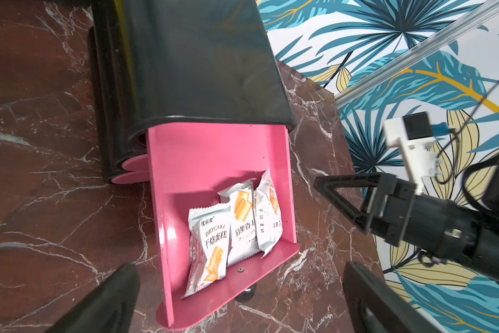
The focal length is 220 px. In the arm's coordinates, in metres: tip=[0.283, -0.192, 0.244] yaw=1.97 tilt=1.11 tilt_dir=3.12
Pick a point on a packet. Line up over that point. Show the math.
Packet: at (209, 220)
Spot straight below the gripper: (115, 271)
Error right in the image ≈ 0.041 m
Error up in the image ≈ 0.040 m
Image right, in the arm's axes = (cos(yaw), sin(yaw)) = (cos(1.97), sin(1.97)) = (-0.389, 0.921)
Image up, in the arm's axes = (-sin(yaw), cos(yaw)) = (-0.921, -0.389)
Move = error right × image right + error up × image up = 0.041 × (-0.389, 0.921) + 0.040 × (-0.921, -0.389) = (-0.053, 0.022) m
Goal = tip + move = (0.283, -0.192) + (-0.053, 0.022) = (0.230, -0.170) m
Distance to move = √((-0.053)² + 0.022²) = 0.057 m
Lined up to begin with (within 0.02 m)? 0.057 ≥ 0.02, so no
